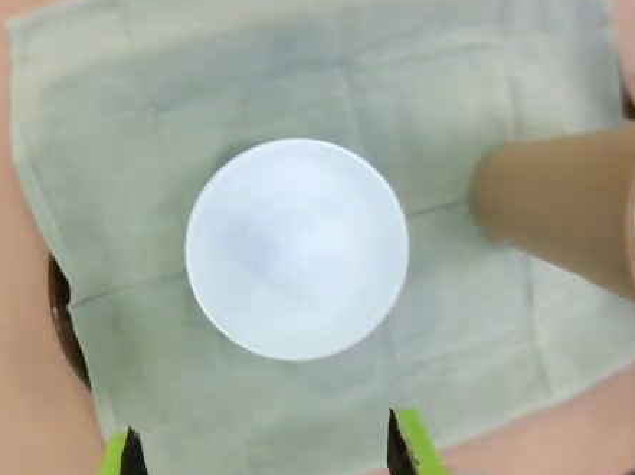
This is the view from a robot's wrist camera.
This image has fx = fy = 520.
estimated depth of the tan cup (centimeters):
18.0
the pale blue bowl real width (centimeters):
11.5
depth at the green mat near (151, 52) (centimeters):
27.7
